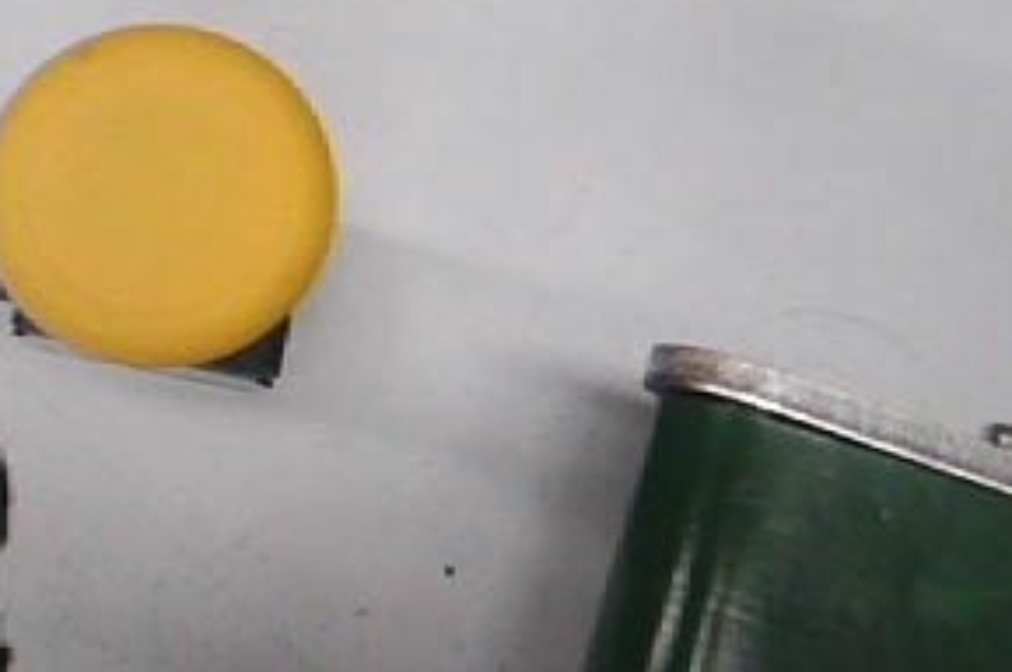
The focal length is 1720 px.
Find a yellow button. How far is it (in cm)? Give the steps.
Pixel: (155, 173)
Edge pixels: (157, 26), (157, 365)
Size in the image = 365 - 26 = 339 px
Real size ≈ 3.8 cm
Distance from the camera = focal length × real size / size in the image = 1720 × 3.8 / 339 = 19.3 cm
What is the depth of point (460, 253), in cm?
27.4
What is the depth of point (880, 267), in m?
0.289
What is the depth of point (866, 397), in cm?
28.3
